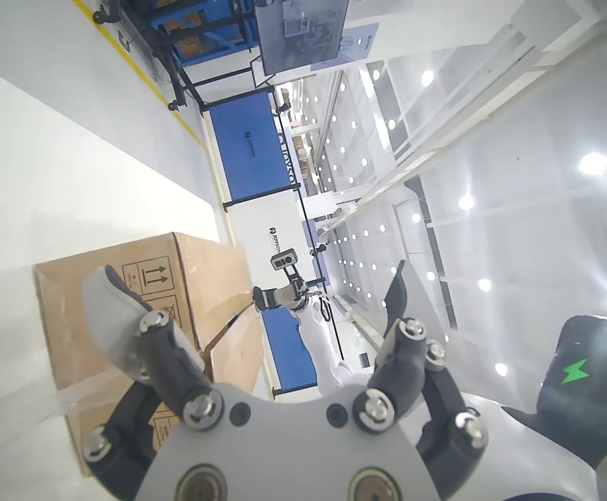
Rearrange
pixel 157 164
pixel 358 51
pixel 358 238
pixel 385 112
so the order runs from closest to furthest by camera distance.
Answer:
pixel 157 164
pixel 358 51
pixel 385 112
pixel 358 238

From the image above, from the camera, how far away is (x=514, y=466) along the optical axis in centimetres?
27.5

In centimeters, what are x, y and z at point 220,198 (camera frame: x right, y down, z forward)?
(-97.6, -78.9, 318.0)

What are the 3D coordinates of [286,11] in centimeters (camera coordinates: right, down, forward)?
(-2.9, -201.5, 174.9)

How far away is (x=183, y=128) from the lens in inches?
96.13

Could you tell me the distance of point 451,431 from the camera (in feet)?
0.20

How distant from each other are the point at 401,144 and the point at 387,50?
250.0 centimetres

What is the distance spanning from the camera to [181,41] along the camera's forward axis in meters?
2.15

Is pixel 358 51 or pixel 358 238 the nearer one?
pixel 358 51

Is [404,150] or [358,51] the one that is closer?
[358,51]

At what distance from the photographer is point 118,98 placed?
141.5 cm

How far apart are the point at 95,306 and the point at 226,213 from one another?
3330mm

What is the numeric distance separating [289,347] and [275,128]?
10.258 ft

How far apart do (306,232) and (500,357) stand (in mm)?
4970

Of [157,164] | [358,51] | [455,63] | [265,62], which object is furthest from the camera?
[455,63]

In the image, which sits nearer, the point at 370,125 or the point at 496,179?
the point at 496,179

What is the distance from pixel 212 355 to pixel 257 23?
2.58 meters

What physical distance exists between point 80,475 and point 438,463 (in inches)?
13.52

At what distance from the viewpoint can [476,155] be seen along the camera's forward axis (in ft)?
13.95

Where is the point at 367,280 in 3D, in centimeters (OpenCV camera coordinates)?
(267.5, 87.5, 782.5)

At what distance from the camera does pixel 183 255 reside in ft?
0.71

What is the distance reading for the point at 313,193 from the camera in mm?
6548

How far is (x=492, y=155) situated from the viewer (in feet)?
13.09
